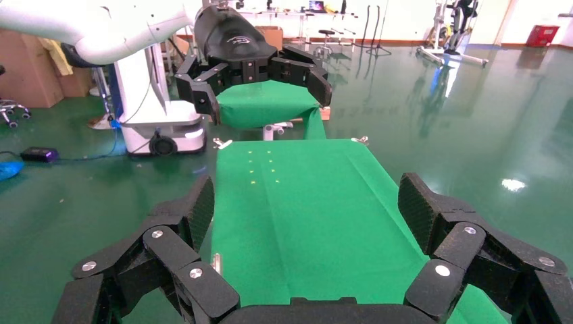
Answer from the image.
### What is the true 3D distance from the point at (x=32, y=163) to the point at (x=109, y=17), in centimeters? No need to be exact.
188

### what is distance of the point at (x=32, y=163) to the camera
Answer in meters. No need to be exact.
1.83

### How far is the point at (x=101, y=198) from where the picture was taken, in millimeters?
1552

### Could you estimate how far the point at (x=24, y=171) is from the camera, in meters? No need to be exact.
1.75

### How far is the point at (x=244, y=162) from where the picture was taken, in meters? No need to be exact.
0.99

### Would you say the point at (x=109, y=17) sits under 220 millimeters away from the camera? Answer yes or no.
no

